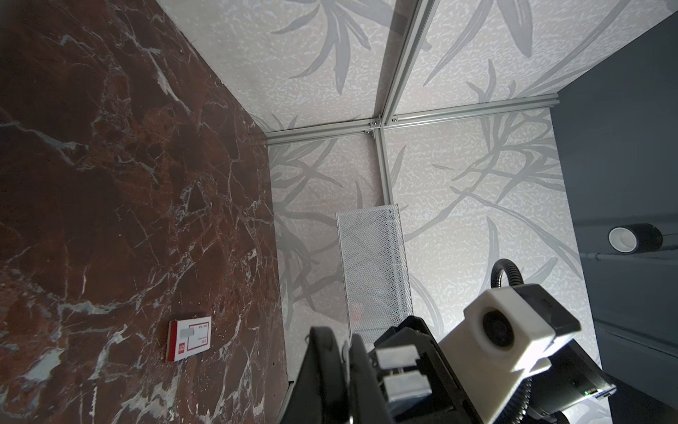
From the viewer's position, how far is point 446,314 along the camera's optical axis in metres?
0.748

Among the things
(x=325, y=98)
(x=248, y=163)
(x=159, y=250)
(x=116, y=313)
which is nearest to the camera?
(x=116, y=313)

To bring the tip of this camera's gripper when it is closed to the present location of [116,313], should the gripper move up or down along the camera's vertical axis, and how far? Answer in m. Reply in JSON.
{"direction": "down", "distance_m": 0.035}

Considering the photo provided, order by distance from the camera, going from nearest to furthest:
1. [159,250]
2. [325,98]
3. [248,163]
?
[159,250] < [248,163] < [325,98]

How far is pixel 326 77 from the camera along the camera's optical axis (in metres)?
0.561

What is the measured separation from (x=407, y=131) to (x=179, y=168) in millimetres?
683

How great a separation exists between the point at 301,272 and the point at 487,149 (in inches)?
28.30

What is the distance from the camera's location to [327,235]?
779 mm

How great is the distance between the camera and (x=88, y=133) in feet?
0.682

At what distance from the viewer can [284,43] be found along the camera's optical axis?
45.1 centimetres

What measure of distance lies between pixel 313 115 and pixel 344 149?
14.7cm

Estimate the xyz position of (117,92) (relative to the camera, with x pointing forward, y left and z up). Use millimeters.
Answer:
(241, 223, 112)

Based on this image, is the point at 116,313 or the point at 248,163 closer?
the point at 116,313

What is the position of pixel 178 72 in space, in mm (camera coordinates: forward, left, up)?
(342, 230, 186)

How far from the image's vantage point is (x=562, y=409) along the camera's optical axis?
6.98 inches

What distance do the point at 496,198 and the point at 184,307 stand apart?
0.866 m

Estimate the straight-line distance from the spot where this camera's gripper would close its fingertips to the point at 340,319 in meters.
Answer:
0.715

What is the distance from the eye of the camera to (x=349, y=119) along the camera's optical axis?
30.47 inches

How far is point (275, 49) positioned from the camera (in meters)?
0.461

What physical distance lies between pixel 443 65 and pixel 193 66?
1.753 ft

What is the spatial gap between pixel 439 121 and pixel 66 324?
89.9 cm

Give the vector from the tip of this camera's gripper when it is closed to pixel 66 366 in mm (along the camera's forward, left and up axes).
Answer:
(79, 197, -55)

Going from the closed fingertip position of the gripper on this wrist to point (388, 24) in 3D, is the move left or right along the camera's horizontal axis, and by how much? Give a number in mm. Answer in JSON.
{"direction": "right", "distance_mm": 94}

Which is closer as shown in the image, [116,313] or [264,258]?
[116,313]

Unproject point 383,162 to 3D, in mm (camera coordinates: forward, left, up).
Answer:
(762, -146, 145)

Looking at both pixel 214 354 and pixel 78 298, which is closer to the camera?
pixel 78 298

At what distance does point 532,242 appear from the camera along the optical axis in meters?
0.756
